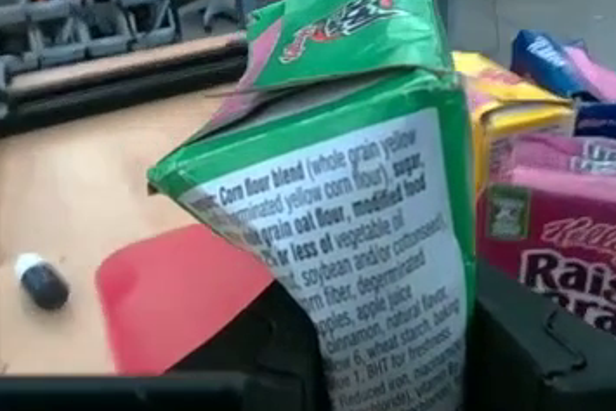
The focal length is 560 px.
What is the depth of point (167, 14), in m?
2.08
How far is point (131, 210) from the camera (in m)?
0.39
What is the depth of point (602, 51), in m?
3.04
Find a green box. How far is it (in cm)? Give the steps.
Position in the image: (349, 170)
Edge pixels: (199, 221), (472, 213)
Size in pixels = √((472 − 199)² + (221 − 213)²) = 273 px
Real size ≈ 3.5 cm
Depth = focal length × real size ÷ size in pixels = 560 × 3.5 ÷ 273 = 7.2 cm
